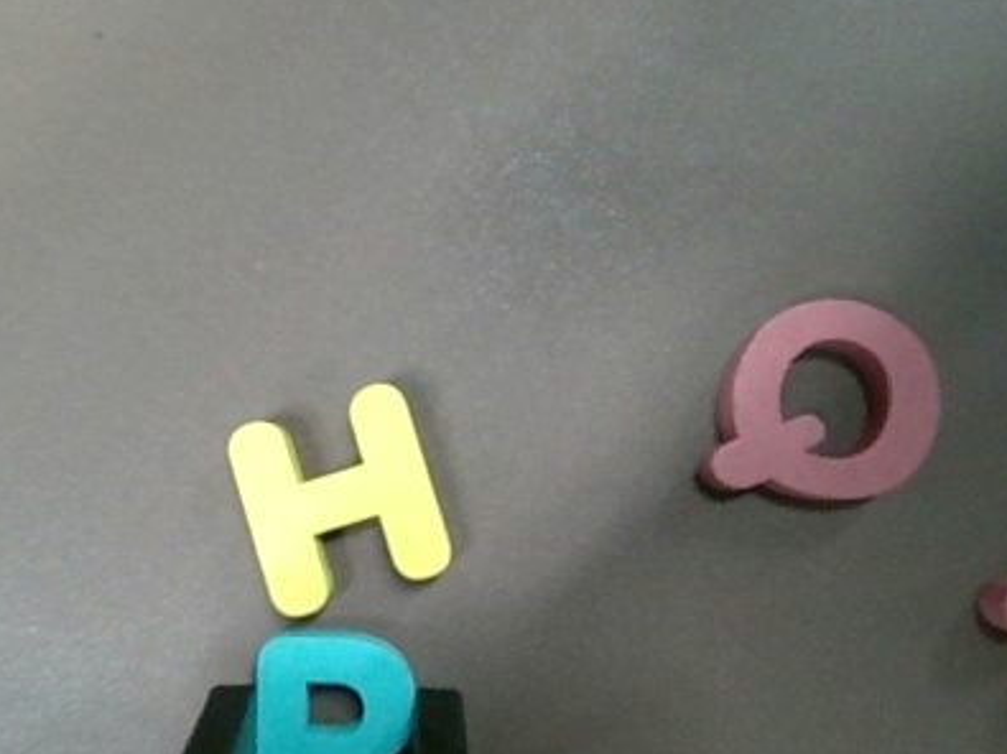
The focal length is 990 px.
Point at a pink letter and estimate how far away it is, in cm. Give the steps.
Position in the image: (763, 449)
Edges: (723, 389), (939, 412)
Size in pixels = √((939 - 723)² + (412 - 389)²) = 217 px
True size ≈ 3.3 cm
Depth = focal length · true size / size in pixels = 990 · 3.3 / 217 = 15.1 cm
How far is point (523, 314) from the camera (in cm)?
16.4
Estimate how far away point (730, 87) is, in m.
0.165
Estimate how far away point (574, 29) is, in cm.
16.7
